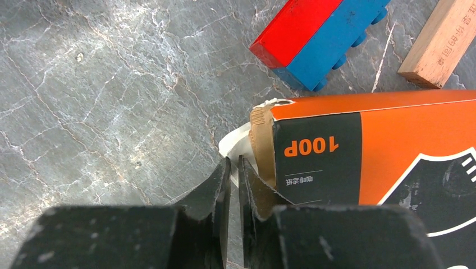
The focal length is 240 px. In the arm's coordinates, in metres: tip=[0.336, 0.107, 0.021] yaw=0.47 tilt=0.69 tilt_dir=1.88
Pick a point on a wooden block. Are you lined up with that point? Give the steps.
Wooden block: pixel (445, 38)
Spot straight below the gripper: (231, 155)
Error right in the picture ≈ 0.130 m
Error up in the picture ≈ 0.074 m
Picture right, in the arm's axes = (cos(yaw), sin(yaw)) = (cos(0.47), sin(0.47)) = (0.892, 0.453)
Picture up, in the arm's axes = (-sin(yaw), cos(yaw)) = (-0.453, 0.892)
Move = error right * picture right + error up * picture up = 0.130 * (0.892, 0.453) + 0.074 * (-0.453, 0.892) = (0.082, 0.125) m
Goal = tip + move = (0.336, 0.107) + (0.082, 0.125) = (0.418, 0.232) m
Length of the move = sqrt(0.082^2 + 0.125^2) = 0.149 m
Lined up (within 0.02 m)? 0.149 >= 0.02, so no
